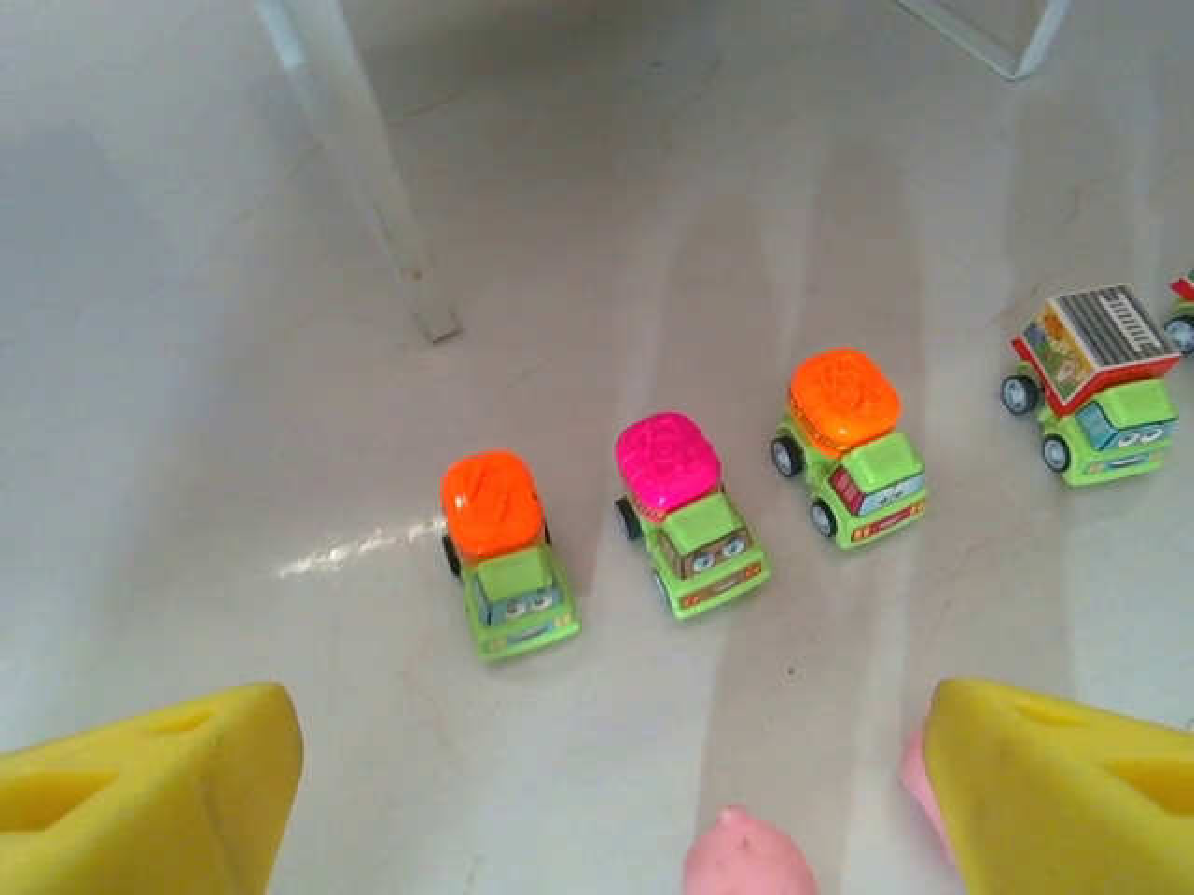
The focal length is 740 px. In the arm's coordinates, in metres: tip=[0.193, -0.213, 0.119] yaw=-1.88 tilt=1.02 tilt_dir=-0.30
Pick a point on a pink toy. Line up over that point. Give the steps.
Pink toy: pixel (747, 864)
Going straight down, the gripper lands at: (620, 813)
Offset right in the picture ≈ 0.027 m
Offset up in the picture ≈ -0.013 m
Picture right, in the arm's axes = (cos(yaw), sin(yaw)) = (cos(-1.88), sin(-1.88)) = (-0.304, -0.953)
Picture up, in the arm's axes = (-sin(yaw), cos(yaw)) = (0.953, -0.304)
Move = offset right · picture right + offset up · picture up = 0.027 · (-0.304, -0.953) + (-0.013) · (0.953, -0.304) = (-0.021, -0.022) m
New position = tip + move = (0.193, -0.213) + (-0.021, -0.022) = (0.172, -0.235) m
Distance to move = √((-0.021)² + (-0.022)²) = 0.030 m
Already lined up (within 0.02 m)? 0.030 ≥ 0.02, so no
